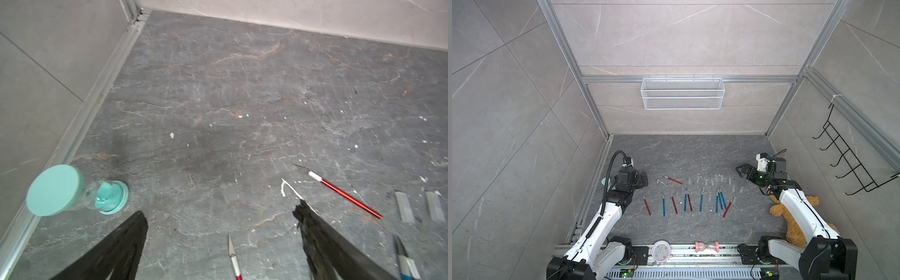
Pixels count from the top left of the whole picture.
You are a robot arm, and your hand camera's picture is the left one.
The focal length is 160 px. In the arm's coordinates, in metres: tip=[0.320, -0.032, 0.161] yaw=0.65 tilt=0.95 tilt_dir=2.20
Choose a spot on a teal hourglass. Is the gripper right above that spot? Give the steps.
Teal hourglass: pixel (77, 191)
Spot straight below the gripper: (220, 222)
Error right in the image ≈ -0.141 m
Error up in the image ≈ 0.024 m
Image right, in the arm's axes = (cos(yaw), sin(yaw)) = (cos(0.65), sin(0.65)) = (0.796, 0.605)
Image up, in the arm's axes = (-sin(yaw), cos(yaw)) = (-0.605, 0.796)
Move = error right × image right + error up × image up = -0.141 × (0.796, 0.605) + 0.024 × (-0.605, 0.796) = (-0.127, -0.066) m
New position = tip + move = (0.320, -0.032) + (-0.127, -0.066) = (0.193, -0.098) m
Distance to move = √((-0.127)² + (-0.066)²) = 0.143 m
Lined up (within 0.02 m)? 0.143 ≥ 0.02, so no
